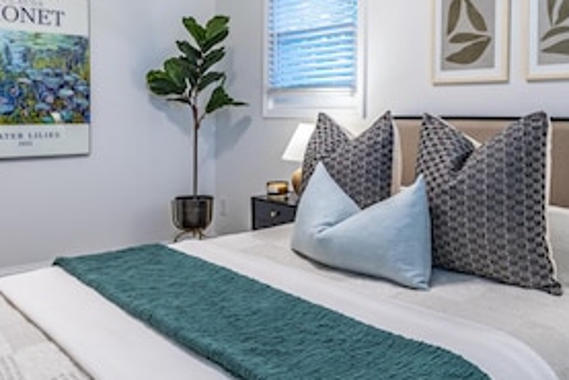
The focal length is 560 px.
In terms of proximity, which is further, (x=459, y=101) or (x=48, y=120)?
(x=48, y=120)

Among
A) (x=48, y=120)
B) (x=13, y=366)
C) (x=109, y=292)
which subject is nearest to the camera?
(x=13, y=366)

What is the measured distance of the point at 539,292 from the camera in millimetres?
1599

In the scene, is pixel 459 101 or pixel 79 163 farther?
pixel 79 163

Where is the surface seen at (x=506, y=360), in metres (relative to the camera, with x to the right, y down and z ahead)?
(0.47, 0.36, 1.21)

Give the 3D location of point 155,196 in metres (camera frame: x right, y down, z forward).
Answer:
(-0.96, 0.03, 4.31)

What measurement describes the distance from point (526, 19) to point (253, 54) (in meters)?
2.15

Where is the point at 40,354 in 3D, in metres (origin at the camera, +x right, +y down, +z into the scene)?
(-0.53, 0.35, 1.31)

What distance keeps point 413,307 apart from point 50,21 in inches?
124

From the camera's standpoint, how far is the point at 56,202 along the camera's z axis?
12.7 feet

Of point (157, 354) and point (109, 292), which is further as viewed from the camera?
point (109, 292)

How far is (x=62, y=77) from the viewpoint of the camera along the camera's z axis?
3737mm

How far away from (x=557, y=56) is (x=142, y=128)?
2887mm

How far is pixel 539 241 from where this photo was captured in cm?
163

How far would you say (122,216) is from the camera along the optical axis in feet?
13.7

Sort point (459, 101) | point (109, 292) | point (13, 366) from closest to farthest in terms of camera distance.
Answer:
point (13, 366) → point (109, 292) → point (459, 101)

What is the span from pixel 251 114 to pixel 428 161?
95.1 inches

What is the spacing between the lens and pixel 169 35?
424 cm

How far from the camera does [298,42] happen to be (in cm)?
371

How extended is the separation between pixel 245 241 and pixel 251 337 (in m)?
1.01

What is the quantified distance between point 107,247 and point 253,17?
1.96 m

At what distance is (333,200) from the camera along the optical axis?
2039 millimetres

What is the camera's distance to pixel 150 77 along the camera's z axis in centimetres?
392
